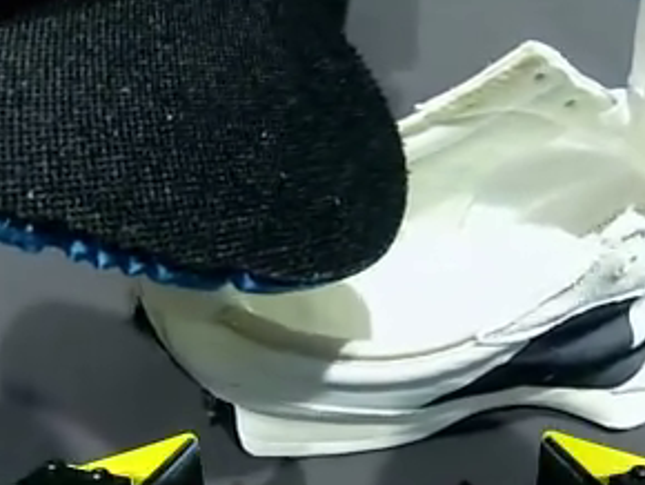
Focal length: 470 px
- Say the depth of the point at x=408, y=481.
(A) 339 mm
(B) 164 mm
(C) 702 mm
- B
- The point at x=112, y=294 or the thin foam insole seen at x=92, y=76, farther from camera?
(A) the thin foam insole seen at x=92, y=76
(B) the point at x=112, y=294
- B
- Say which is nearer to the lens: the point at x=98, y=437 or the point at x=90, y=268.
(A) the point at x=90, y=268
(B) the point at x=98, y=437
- B
